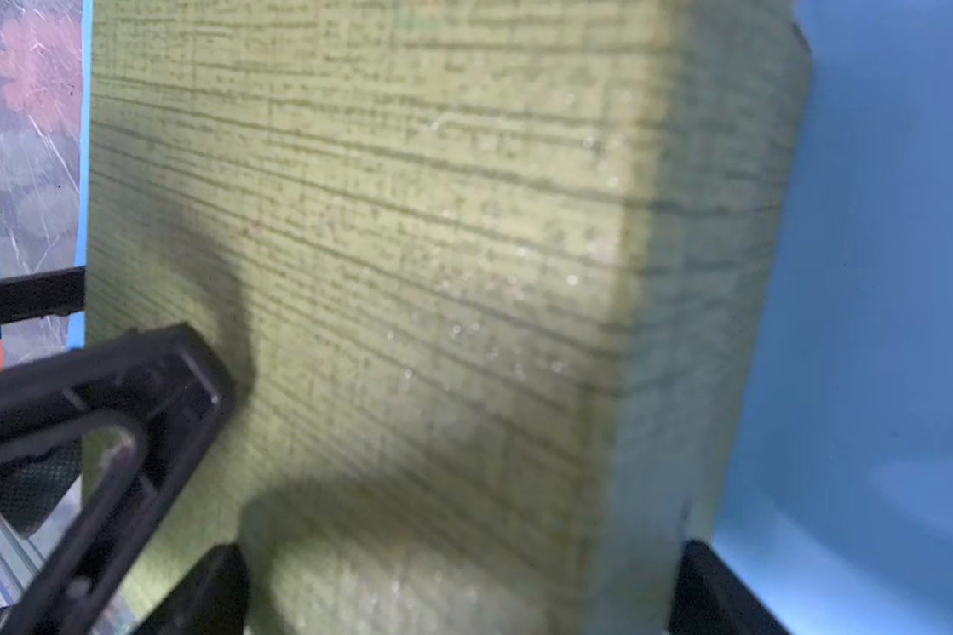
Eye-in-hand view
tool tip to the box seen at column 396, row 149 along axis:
0.5 cm
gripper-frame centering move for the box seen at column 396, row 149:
left: 0.6 cm, up: 6.6 cm
